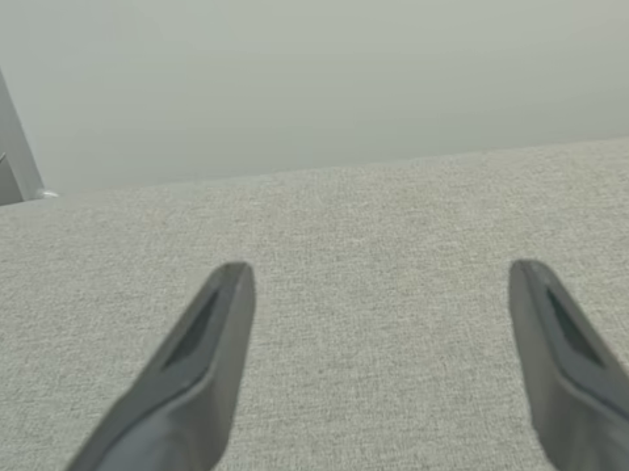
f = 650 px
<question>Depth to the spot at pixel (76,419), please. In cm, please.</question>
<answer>Its depth is about 27.2 centimeters.</answer>
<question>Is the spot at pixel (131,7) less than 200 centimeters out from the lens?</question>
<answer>Yes</answer>
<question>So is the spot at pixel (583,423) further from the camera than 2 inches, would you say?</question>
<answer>Yes</answer>
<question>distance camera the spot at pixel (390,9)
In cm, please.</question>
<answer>I'd estimate 63.2 centimeters.</answer>
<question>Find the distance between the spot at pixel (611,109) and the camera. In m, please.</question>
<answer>Somewhere near 0.684 meters.</answer>
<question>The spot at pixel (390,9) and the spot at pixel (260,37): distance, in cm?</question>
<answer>My estimate is 13.3 centimeters.</answer>
